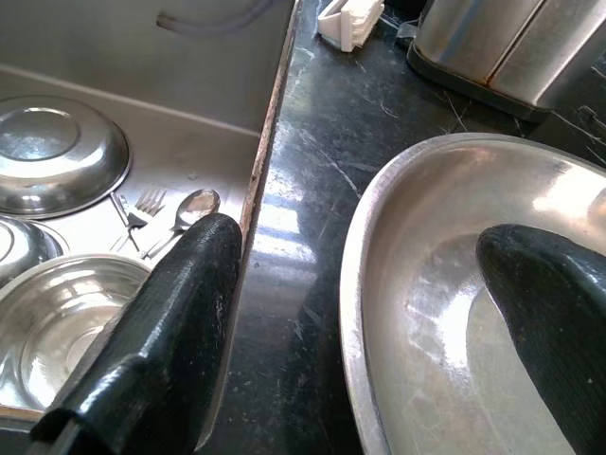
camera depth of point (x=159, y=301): 0.061 m
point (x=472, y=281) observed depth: 0.150 m
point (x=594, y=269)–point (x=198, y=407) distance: 0.075 m
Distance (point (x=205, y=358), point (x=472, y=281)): 0.118 m
